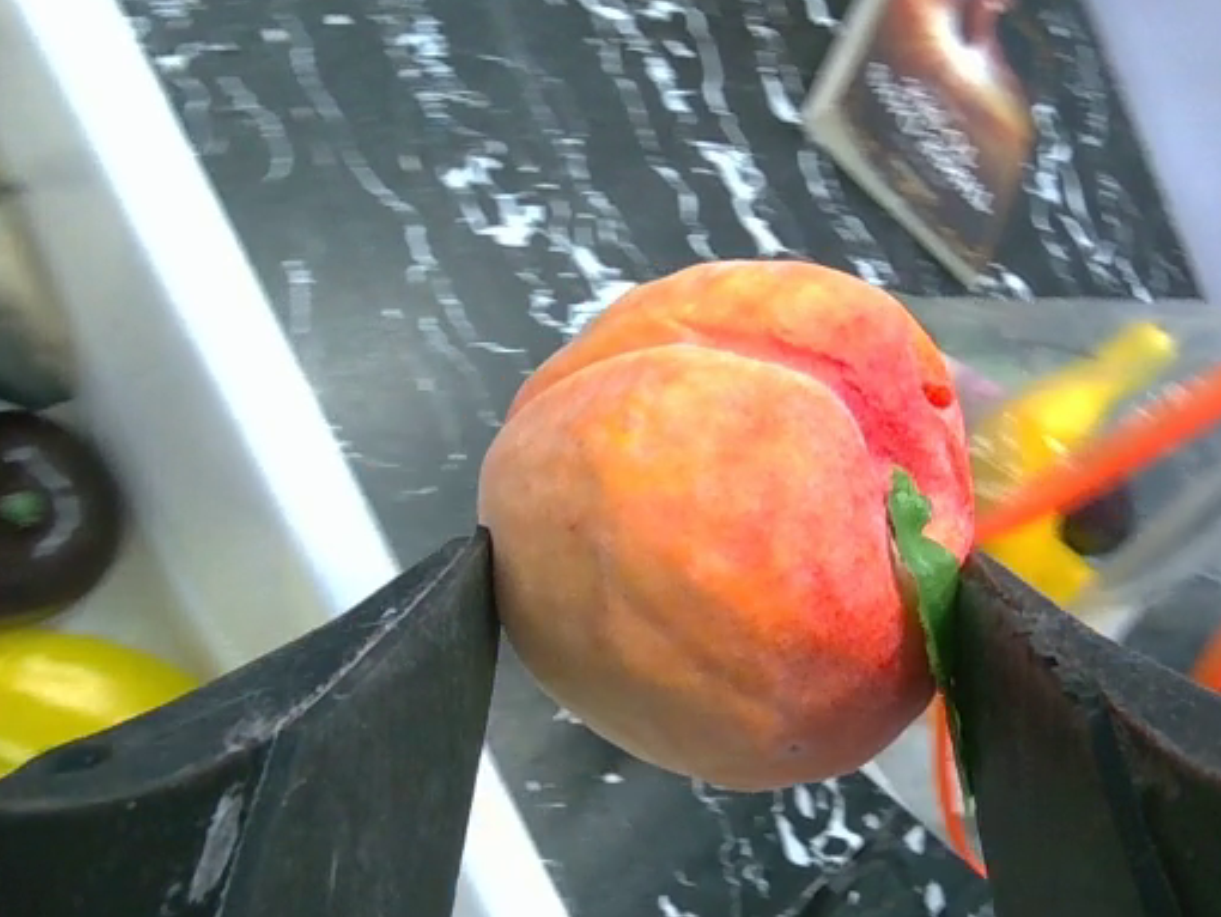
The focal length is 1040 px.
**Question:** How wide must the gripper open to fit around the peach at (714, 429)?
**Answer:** 62 mm

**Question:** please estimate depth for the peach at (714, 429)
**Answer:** 122 mm

